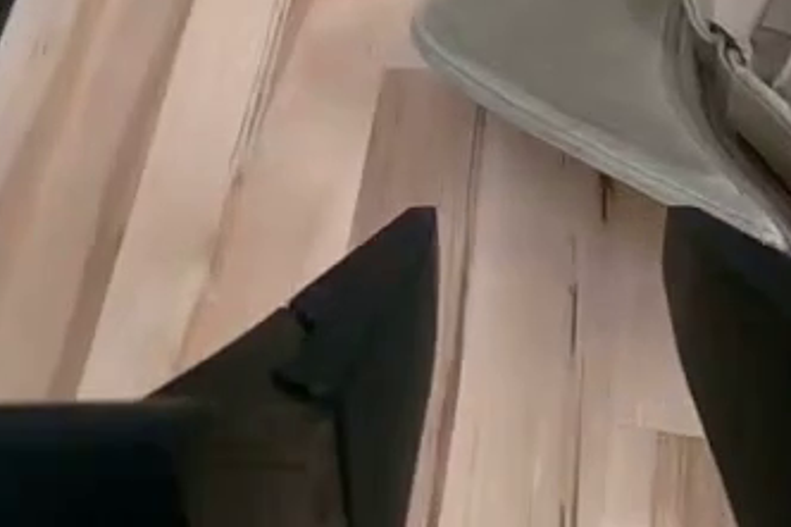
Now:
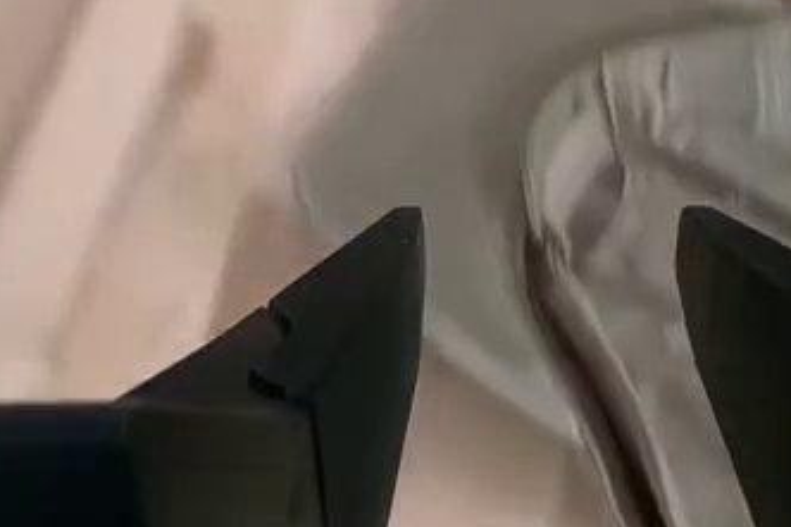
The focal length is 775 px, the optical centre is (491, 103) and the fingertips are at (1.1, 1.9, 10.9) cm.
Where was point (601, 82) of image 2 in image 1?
out of view
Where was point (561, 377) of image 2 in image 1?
[749, 183]
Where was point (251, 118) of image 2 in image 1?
out of view
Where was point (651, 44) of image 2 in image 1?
out of view
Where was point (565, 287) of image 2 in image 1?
[749, 89]
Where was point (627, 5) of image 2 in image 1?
out of view
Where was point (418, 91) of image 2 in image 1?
out of view
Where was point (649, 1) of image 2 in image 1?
out of view
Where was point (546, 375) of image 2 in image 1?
[729, 180]
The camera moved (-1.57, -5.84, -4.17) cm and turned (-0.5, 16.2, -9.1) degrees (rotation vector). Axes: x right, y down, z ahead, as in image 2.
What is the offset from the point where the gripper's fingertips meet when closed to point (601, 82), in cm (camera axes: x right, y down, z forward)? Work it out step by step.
Same point in image 1: out of view, so can't triangulate
Estimated depth ~ 28.3 cm
Right of the camera = (x - centre x) * depth / focal length = (601 - 491) * 28.3 / 775 = 4.0 cm
Down from the camera = (y - centre y) * depth / focal length = (82 - 103) * 28.3 / 775 = -0.8 cm
From the fingertips = (right, down, depth) - fingertips = (4.0, -0.8, 28.3) - (1.1, 1.9, 10.9) = (2.9, -2.7, 17.4) cm
Between the fingers? no
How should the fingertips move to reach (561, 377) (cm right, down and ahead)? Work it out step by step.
Same point in image 1: (749, 183)
Lens distortion: small
Without the rotation = (749, 183) rotated by (0.5, -16.2, 9.1) degrees = (507, 193)
Parallax in y = 193 - 377 = -184 px
Pixels from centre = 193 - 103 = 90 px
Depth = (focal length * move down - pixels from centre * move ahead) / parallax = (775 * (-5.84) - 90 * (-4.17)) / (-184) = (-4526 - (-375.3)) / (-184) = -4150.7 / (-184) = 22.6 cm
Right of the camera = (x - centre x) * depth / focal length = (561 - 491) * 22.6 / 775 = 2.0 cm
Down from the camera = (y - centre y) * depth / focal length = (377 - 103) * 22.6 / 775 = 8.0 cm
From the fingertips = (right, down, depth) - fingertips = (2.0, 8.0, 22.6) - (1.1, 1.9, 10.9) = (0.9, 6.1, 11.7) cm
Between the fingers? no
